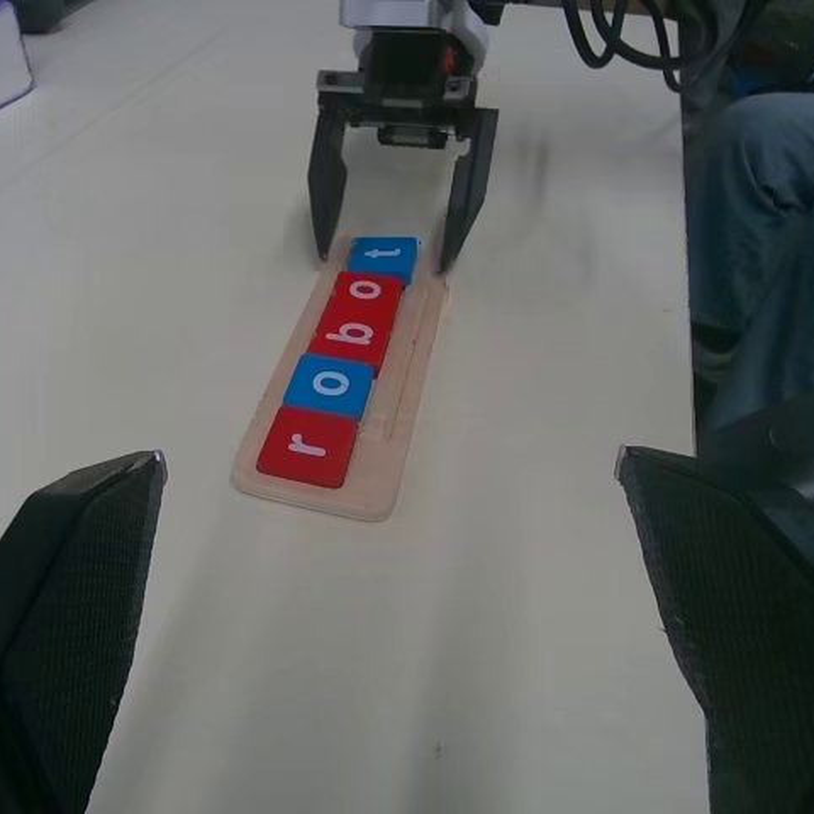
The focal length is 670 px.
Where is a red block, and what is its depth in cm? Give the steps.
Position in the image: (309, 445)
Edges: (267, 437), (350, 456)
Size in the image = √((350 − 267)² + (456 − 437)²) = 85 px
True size ≈ 2.9 cm
Distance = focal length × true size ÷ size in the image = 670 × 2.9 ÷ 85 = 22.9 cm
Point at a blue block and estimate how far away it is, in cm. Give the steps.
Position in the image: (328, 385)
Edges: (292, 377), (368, 393)
Size in the image = √((368 − 292)² + (393 − 377)²) = 78 px
True size ≈ 2.8 cm
Distance = focal length × true size ÷ size in the image = 670 × 2.8 ÷ 78 = 24.1 cm
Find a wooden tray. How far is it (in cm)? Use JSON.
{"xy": [373, 482], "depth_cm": 21.8}
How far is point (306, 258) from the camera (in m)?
0.306
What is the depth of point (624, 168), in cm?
37.5
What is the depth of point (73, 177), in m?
0.359
